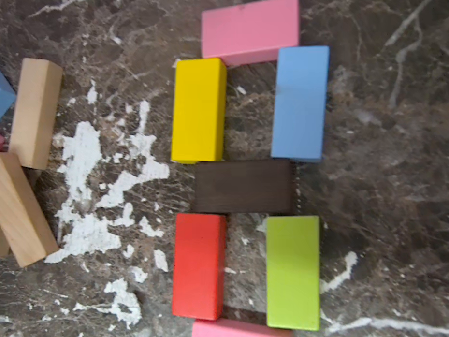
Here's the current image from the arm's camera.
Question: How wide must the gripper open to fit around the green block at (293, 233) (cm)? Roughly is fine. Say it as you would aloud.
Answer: Three centimetres

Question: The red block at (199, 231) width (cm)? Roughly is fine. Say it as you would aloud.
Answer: Three centimetres

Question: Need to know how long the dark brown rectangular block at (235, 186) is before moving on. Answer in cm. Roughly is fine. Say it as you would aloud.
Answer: Six centimetres

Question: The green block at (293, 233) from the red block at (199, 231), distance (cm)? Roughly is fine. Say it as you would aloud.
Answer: Six centimetres

